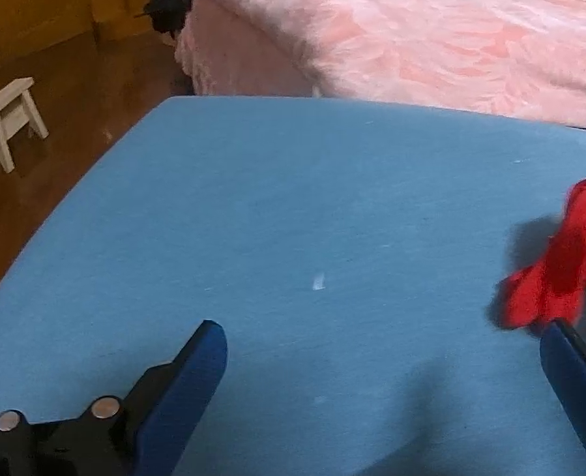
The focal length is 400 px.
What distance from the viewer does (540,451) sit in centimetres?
12.6

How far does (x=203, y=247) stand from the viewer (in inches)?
8.97

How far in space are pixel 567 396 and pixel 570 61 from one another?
0.640 metres

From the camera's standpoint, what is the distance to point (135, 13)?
2324mm

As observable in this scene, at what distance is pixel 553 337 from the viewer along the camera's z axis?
0.092 metres

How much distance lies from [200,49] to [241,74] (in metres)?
0.469

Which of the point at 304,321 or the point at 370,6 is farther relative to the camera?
the point at 370,6

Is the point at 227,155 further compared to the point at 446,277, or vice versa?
the point at 227,155

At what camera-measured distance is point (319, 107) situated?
0.340 m

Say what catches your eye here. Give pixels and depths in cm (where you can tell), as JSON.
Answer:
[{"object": "red cloth", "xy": [579, 247], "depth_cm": 15.5}, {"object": "pink bed", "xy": [449, 25], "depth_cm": 46.2}, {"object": "blue tablecloth", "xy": [319, 188], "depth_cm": 25.7}, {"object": "small white stool", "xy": [9, 123]}]

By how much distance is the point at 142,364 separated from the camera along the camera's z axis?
17.7 cm

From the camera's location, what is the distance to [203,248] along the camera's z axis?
22.8cm

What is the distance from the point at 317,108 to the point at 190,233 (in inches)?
6.70

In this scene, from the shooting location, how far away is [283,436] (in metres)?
0.149

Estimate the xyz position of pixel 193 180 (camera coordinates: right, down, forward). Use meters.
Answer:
(-0.071, -0.038, 0.273)

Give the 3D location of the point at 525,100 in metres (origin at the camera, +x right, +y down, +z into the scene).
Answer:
(0.306, -0.185, 0.448)

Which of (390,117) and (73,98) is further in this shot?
(73,98)

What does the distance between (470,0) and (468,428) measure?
0.618 m
